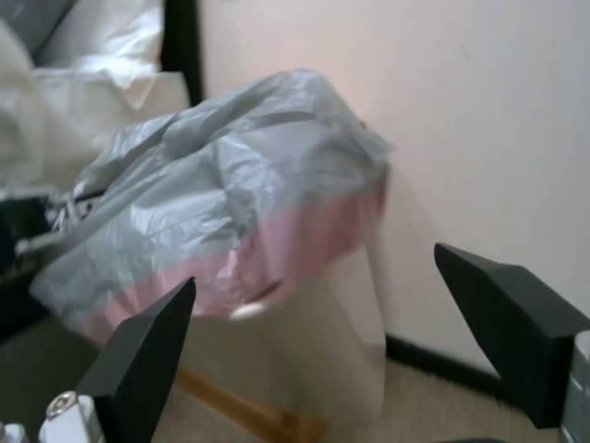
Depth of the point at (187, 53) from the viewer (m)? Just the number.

0.800

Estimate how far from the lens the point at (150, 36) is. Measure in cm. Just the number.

70.4

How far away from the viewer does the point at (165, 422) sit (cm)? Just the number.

61.2

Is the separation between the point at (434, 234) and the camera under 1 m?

Yes.

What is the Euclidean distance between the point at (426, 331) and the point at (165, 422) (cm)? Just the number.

59.8

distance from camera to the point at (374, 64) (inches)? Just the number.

24.6

